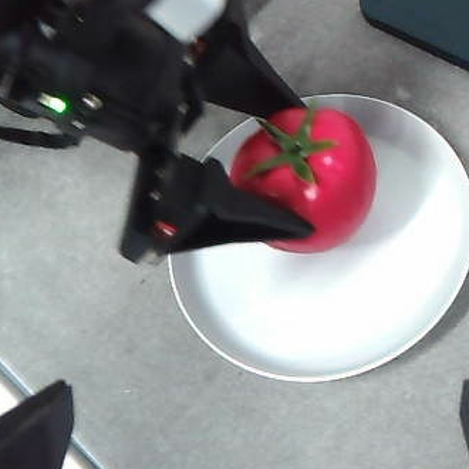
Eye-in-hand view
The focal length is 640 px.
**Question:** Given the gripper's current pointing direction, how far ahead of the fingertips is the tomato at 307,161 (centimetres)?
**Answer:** 20.8 centimetres

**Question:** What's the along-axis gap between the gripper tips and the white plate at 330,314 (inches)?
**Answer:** 8.9 inches

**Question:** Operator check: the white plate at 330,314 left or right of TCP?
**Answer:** right

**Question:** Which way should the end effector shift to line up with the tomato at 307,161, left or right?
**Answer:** right

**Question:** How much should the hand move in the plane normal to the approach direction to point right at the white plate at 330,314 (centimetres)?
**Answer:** 3.6 centimetres to the right and 10.0 centimetres down

